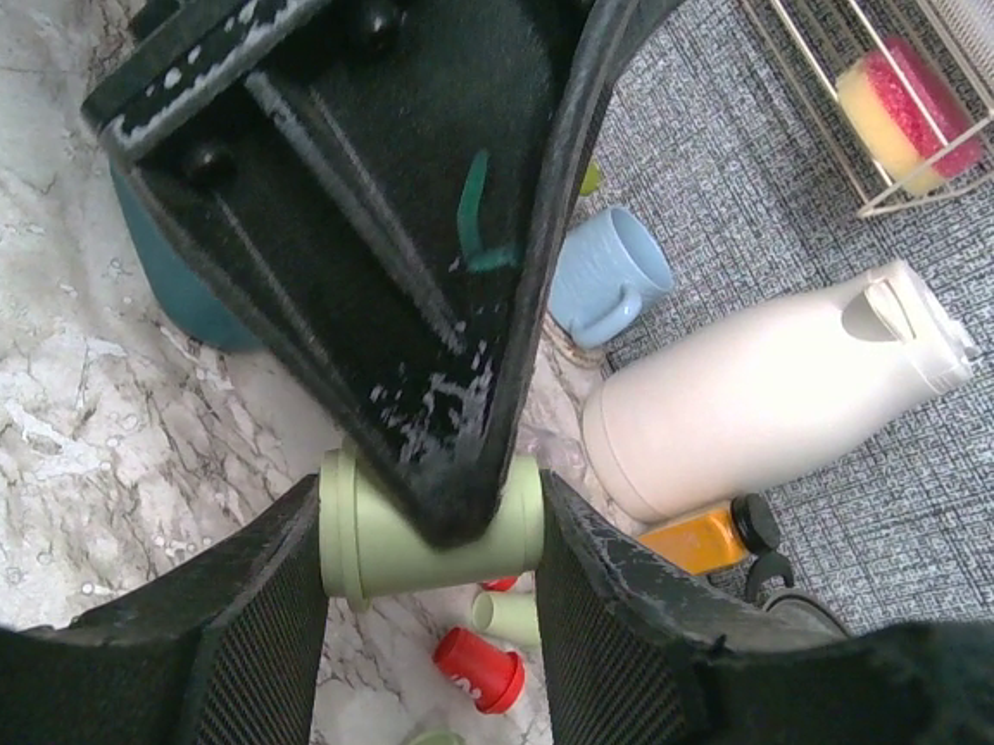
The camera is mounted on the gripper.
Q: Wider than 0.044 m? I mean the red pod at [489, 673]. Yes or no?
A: no
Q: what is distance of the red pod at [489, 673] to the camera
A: about 36.0 cm
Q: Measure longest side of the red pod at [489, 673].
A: about 5.0 cm
